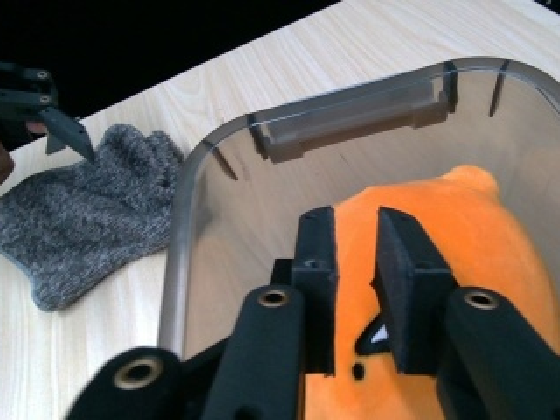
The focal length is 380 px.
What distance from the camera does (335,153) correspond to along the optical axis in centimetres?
19.5

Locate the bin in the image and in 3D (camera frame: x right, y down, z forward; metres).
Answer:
[209, 184], at (-0.031, -0.012, 0.177)

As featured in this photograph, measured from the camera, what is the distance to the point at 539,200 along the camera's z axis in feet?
0.541

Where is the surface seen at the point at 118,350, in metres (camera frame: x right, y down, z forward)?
(-0.114, 0.100, 0.282)

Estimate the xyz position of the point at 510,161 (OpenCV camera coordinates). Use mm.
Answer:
(114, -24, 178)

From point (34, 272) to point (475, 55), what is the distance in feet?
1.405

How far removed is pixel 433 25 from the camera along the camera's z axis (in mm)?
386

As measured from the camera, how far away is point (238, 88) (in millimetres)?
413

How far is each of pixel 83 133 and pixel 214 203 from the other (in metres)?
0.153

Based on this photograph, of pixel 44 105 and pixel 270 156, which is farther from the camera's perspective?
pixel 44 105

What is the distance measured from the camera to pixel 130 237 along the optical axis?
31.0 cm

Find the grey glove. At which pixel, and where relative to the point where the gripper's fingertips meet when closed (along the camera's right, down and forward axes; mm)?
(77, 217), offset (-174, 0, 197)

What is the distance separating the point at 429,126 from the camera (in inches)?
7.26

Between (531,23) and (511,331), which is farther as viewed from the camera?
(531,23)

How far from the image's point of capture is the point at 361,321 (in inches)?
4.67

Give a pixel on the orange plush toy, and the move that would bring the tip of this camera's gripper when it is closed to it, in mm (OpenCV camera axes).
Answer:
(462, 254), offset (44, 9, 16)

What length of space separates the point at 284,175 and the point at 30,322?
253 millimetres

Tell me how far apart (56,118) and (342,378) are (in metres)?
0.261

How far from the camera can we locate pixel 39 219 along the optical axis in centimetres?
31.5
